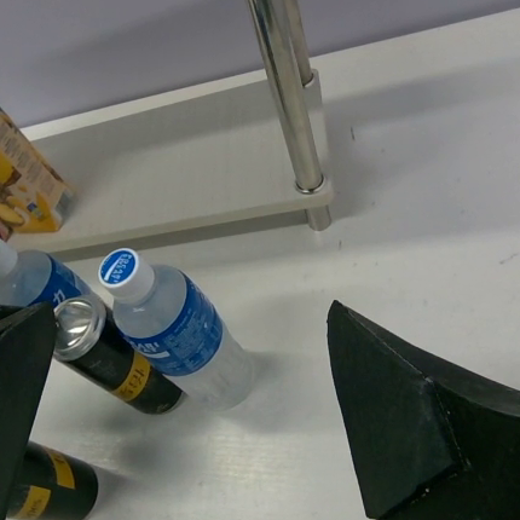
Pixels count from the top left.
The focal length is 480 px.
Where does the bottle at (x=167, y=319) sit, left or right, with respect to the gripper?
left
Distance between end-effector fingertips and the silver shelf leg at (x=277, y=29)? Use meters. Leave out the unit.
0.258
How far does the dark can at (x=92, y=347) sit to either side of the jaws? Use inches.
left 3.1
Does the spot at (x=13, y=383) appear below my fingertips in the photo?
yes
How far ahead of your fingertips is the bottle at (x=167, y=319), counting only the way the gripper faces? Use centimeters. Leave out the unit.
9.0
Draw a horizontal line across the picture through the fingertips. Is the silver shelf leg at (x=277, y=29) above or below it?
above
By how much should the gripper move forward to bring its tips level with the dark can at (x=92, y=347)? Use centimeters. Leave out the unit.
9.1
